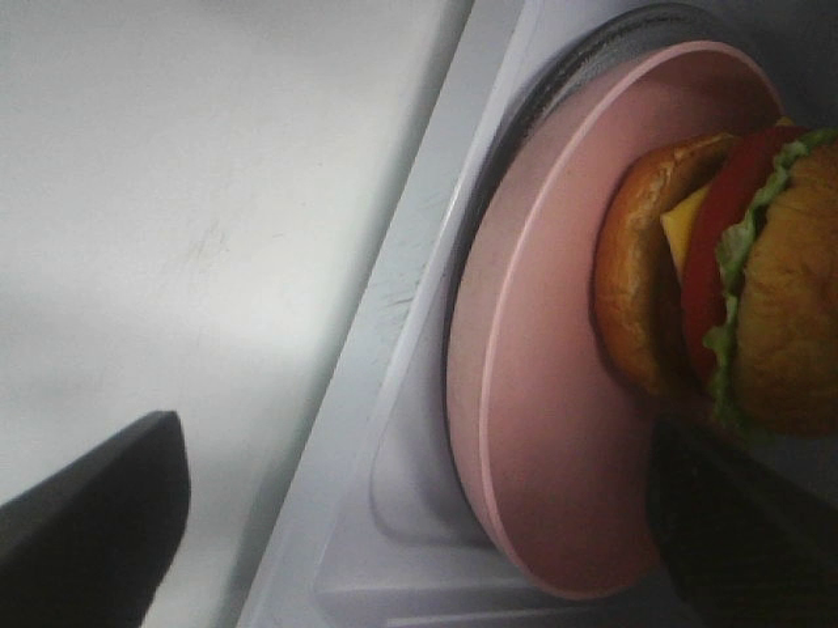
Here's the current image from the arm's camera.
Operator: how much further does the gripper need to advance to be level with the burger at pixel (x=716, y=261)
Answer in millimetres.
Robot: About 94 mm along the axis.
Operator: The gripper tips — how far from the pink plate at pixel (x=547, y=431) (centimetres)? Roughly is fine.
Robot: Distance is 15 cm.
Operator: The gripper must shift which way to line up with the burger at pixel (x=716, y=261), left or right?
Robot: I'm going with right.
